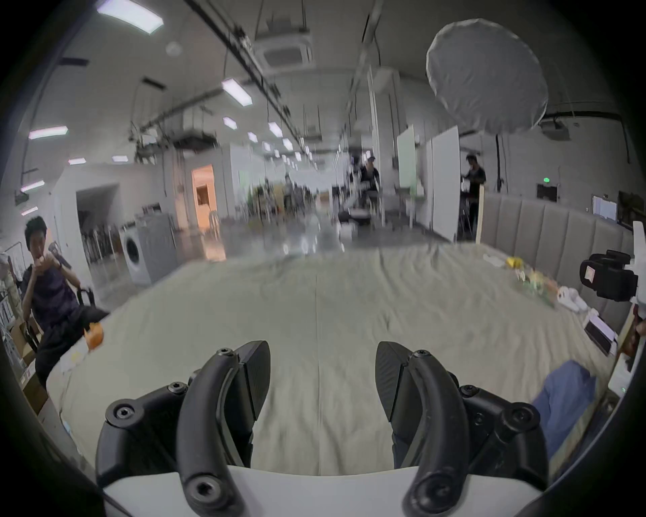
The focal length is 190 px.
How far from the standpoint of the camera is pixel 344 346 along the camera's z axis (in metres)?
0.41

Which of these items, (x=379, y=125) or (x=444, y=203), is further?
(x=379, y=125)

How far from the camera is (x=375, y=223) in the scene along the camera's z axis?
4.18m

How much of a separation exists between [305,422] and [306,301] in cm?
38.6

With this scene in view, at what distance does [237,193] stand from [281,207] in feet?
5.83

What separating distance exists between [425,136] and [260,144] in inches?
232.76

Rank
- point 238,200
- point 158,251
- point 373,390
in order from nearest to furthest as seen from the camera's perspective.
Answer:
point 373,390 → point 158,251 → point 238,200

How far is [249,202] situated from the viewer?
6437 millimetres

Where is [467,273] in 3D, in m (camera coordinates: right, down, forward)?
(0.629, 0.061, 0.686)

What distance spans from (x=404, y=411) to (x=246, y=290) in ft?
2.34

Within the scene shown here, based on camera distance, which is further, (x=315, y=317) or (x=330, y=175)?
(x=330, y=175)

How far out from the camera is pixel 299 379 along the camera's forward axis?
0.33m

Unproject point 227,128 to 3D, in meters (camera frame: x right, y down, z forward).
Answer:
(-3.586, -4.877, 5.497)

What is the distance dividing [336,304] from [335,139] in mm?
7650

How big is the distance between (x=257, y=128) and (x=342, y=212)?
16.986 feet

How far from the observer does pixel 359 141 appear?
631.8cm

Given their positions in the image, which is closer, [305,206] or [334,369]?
[334,369]

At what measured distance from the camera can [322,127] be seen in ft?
20.88

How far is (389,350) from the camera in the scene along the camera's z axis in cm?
9.5

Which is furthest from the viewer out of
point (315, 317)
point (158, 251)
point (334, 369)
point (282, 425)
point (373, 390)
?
point (158, 251)

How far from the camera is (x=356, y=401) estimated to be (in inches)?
10.82

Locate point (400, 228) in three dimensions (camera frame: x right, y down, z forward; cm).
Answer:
(162.5, -64.0, 378.1)

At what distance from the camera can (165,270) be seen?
1.94 m
